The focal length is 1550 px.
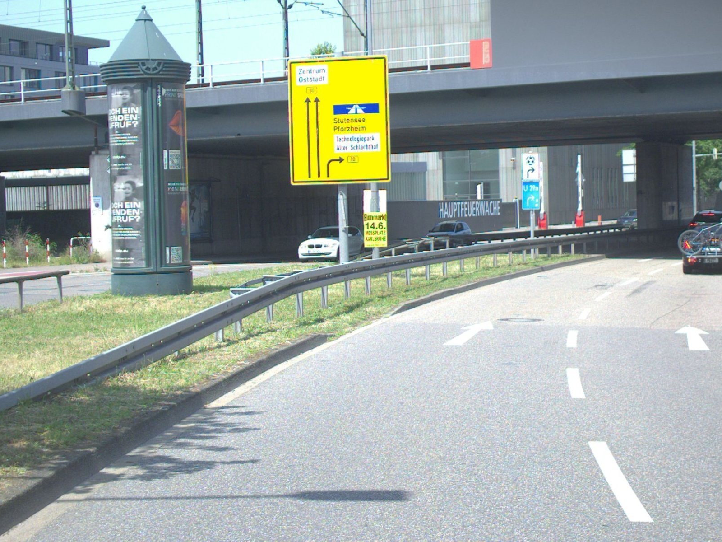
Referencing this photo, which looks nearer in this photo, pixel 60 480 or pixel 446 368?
pixel 60 480

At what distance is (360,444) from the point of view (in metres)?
11.0

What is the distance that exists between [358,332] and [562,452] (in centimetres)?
1134

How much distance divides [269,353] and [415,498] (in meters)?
8.17

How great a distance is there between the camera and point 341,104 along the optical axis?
37351 millimetres

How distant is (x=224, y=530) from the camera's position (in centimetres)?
784

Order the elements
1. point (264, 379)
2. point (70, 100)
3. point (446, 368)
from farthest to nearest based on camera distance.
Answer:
point (70, 100) > point (446, 368) > point (264, 379)

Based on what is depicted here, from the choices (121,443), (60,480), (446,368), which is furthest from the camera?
(446,368)

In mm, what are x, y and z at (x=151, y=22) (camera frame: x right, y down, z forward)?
(-3937, -4636, 29048)

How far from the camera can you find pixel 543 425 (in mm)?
12083

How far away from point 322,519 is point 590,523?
4.62ft

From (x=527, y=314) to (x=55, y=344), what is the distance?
34.4ft

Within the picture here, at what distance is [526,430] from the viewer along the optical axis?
11.7 m

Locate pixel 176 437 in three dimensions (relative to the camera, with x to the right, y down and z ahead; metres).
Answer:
(-1.35, 1.21, 11.30)

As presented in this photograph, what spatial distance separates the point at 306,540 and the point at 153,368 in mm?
7311

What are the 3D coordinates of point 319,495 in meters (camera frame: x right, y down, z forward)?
(-0.24, 1.28, 8.89)

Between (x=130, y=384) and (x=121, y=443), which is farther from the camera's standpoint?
(x=130, y=384)

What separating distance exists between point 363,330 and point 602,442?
37.2ft

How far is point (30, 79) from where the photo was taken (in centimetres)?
6634

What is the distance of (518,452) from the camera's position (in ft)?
34.8

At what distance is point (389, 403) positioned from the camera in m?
13.5

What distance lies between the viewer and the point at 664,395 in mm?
14364

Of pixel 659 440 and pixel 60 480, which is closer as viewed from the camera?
pixel 60 480
